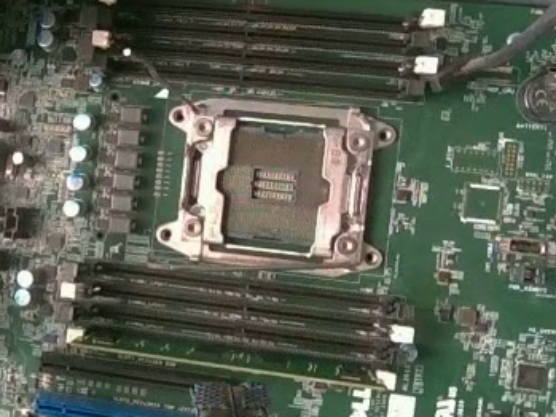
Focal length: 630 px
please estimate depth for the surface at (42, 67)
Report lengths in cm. That's 29.1 centimeters.
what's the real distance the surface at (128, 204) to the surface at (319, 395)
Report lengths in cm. About 12.5 centimeters apart.
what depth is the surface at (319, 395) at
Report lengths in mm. About 295 millimeters.
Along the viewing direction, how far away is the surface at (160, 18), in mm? It's 289 millimeters away.
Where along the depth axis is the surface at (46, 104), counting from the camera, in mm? About 292 millimeters from the camera.
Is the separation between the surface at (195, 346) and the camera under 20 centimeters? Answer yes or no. no
